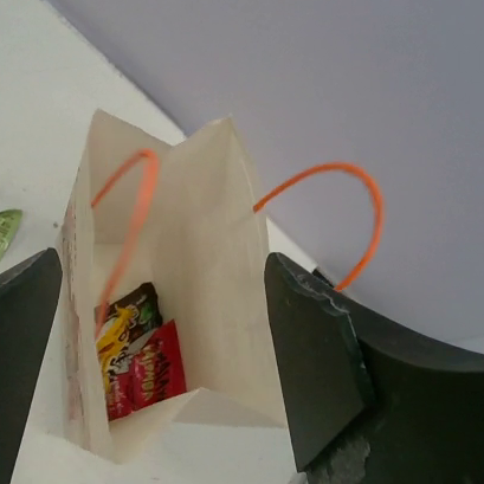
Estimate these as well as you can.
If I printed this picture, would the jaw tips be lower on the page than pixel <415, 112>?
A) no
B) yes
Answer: B
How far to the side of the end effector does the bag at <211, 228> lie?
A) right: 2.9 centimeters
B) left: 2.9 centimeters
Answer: A
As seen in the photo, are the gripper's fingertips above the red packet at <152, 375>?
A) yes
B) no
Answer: A
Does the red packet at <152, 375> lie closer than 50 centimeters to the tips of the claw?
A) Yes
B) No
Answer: A
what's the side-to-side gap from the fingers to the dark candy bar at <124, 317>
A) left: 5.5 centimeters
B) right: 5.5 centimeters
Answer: A
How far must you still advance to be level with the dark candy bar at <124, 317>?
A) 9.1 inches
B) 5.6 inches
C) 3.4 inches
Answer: B
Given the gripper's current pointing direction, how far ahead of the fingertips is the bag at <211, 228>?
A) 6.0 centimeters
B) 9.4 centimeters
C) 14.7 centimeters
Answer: C
